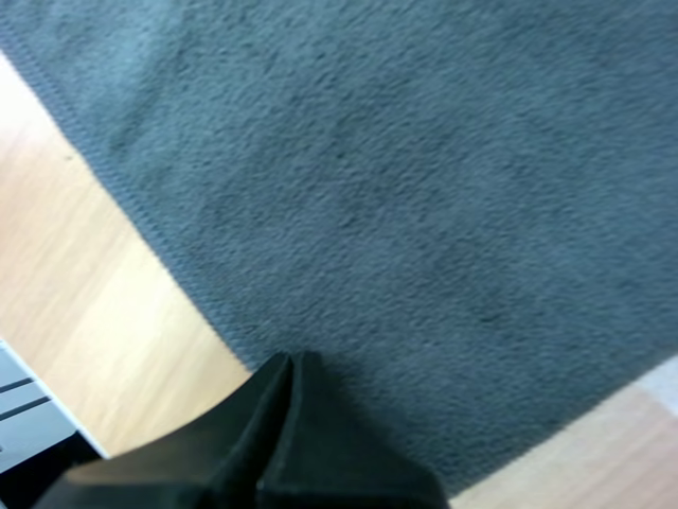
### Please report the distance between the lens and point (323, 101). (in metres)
Approx. 0.115 metres.

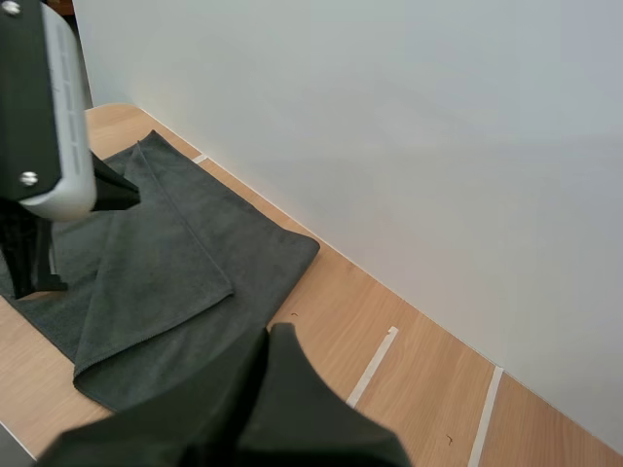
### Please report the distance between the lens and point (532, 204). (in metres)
Approx. 0.419 metres.

